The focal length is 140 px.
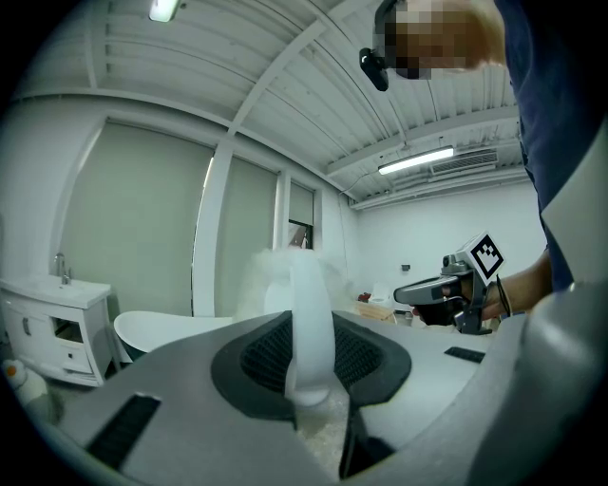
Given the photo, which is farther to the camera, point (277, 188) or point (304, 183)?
point (304, 183)

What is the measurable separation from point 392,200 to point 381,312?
8.685 feet

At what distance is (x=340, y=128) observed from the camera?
60.53 inches

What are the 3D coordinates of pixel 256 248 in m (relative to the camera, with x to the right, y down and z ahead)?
(-0.624, 0.058, 1.763)

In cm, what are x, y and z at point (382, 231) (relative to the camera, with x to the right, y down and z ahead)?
(176.8, -28.8, 305.5)

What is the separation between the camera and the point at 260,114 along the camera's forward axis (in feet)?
4.29

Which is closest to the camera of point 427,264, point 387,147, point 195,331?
point 195,331

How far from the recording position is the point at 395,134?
58.21 inches

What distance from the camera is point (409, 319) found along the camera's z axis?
217.5cm

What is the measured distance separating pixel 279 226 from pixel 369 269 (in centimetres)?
234.8

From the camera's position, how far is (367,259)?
3195mm

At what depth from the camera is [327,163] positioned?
2.28 m

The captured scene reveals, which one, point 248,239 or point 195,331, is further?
point 248,239

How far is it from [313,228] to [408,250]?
2051mm

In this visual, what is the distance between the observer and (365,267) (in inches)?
125.83

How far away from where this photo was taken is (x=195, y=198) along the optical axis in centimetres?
125.9

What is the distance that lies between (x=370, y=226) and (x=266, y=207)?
249.0 cm

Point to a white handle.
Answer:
[311, 323]
